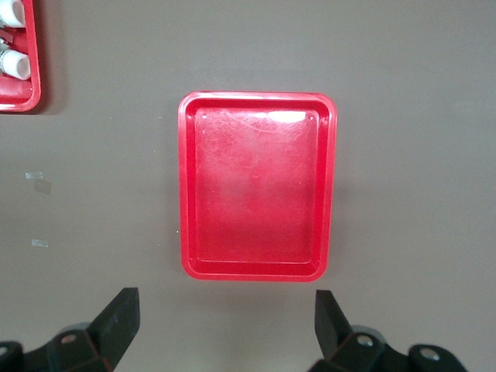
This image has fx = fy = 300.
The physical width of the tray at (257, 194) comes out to 26.6 cm.
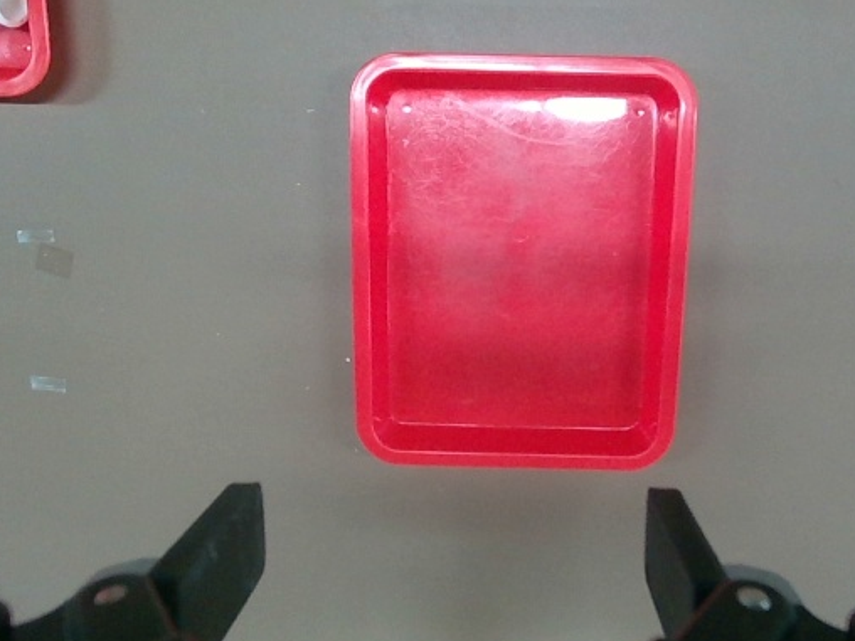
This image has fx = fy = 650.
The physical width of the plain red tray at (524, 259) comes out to 26.5 cm.
